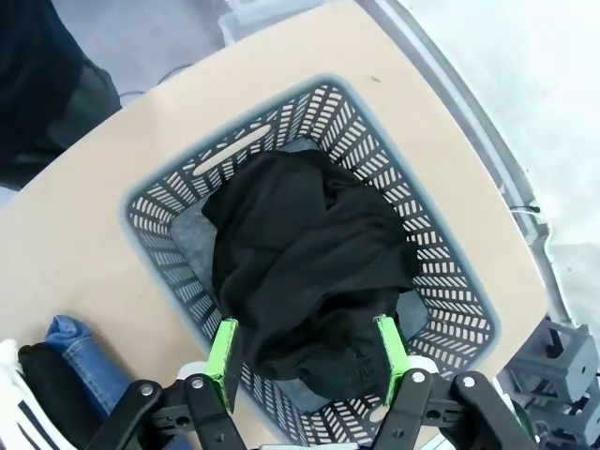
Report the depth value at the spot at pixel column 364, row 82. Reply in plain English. 42.0 centimeters from the camera.
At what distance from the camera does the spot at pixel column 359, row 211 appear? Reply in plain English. The spot at pixel column 359, row 211 sits about 30.7 centimeters away.
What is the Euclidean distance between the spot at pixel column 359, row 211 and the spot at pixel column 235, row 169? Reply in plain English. Roughly 14.1 centimeters.
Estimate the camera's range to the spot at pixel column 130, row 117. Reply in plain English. The camera is 36.4 centimeters from the spot at pixel column 130, row 117.
